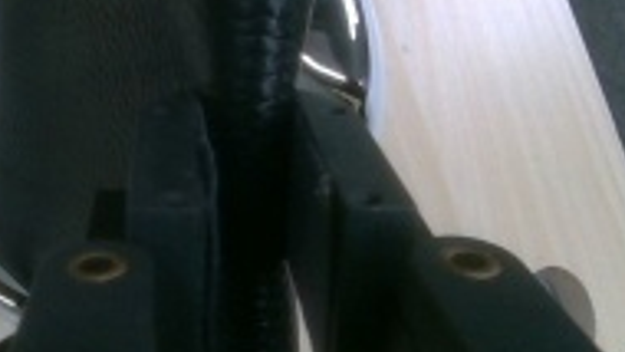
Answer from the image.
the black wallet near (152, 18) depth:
11.0 cm
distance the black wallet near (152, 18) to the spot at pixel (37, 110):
6.3 cm
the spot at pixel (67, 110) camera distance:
14.8 cm
